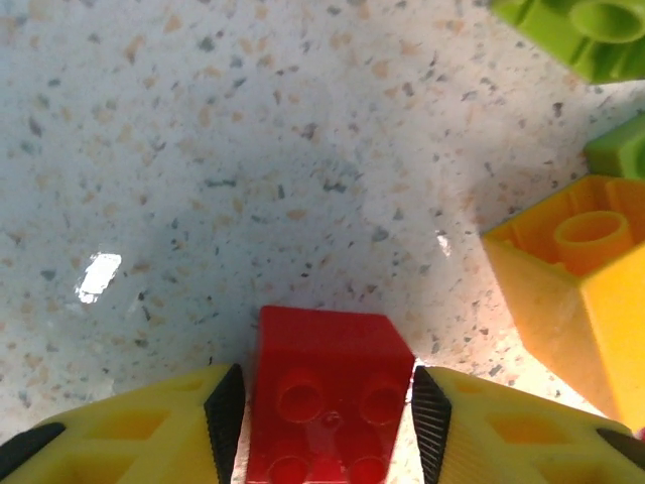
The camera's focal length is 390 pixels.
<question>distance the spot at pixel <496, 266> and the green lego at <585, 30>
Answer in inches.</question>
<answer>2.0in</answer>
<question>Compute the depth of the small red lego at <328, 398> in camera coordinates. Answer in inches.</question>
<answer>3.2in</answer>
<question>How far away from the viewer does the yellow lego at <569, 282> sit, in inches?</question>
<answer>2.7in</answer>
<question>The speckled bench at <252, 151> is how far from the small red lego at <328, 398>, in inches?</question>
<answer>2.1in</answer>
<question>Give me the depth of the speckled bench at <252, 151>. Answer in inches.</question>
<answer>3.2in</answer>
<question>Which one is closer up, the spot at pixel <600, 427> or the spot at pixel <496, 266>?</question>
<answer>The spot at pixel <600, 427></answer>
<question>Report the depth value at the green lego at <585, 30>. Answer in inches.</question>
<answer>2.9in</answer>
